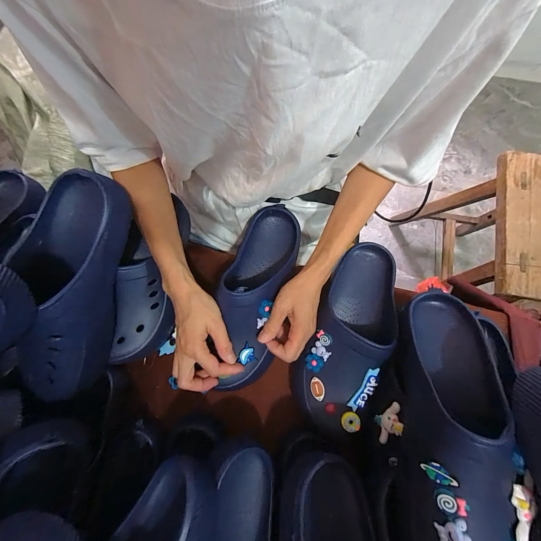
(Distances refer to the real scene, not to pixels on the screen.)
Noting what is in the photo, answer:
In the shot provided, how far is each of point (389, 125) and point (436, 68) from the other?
62 millimetres

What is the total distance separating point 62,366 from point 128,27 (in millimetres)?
350

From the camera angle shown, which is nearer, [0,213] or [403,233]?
[0,213]

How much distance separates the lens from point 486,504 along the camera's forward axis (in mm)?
227

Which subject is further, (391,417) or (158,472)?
(391,417)

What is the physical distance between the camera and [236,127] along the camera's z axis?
0.821 ft

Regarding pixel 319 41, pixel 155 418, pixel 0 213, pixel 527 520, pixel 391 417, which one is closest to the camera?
pixel 319 41

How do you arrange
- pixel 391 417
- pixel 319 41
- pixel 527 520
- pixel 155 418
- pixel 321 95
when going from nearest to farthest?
pixel 319 41 → pixel 321 95 → pixel 527 520 → pixel 391 417 → pixel 155 418

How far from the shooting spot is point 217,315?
339 millimetres

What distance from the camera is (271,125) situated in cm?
22.2

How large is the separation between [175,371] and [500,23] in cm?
44.5

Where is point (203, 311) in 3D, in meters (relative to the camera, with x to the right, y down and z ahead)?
(-0.086, 0.053, 0.331)

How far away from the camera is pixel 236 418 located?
1.334 feet

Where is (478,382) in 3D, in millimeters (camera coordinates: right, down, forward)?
(244, 132, 303)

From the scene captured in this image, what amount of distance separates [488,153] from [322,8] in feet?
5.20

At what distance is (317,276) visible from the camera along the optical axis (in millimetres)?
348

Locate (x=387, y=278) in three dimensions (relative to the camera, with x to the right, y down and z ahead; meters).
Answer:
(0.184, 0.012, 0.405)

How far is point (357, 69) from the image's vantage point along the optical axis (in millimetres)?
185

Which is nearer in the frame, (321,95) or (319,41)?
(319,41)

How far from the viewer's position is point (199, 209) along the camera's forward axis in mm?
496

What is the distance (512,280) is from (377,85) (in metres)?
0.61

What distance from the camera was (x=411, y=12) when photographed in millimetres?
159

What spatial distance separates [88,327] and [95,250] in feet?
0.33
